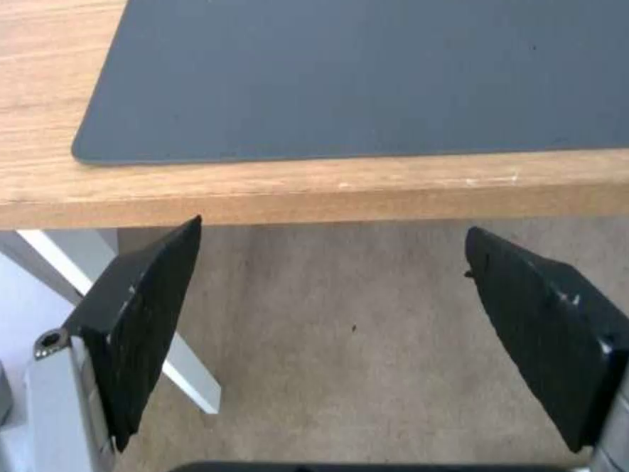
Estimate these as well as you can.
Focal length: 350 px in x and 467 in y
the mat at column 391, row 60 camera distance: 0.19 m.
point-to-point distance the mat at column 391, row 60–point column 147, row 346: 0.16 m.
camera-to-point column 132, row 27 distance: 0.22 m.
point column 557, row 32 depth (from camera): 0.19 m.
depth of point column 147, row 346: 0.09 m.
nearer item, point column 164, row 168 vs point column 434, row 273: Point column 164, row 168.
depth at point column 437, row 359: 0.83 m.
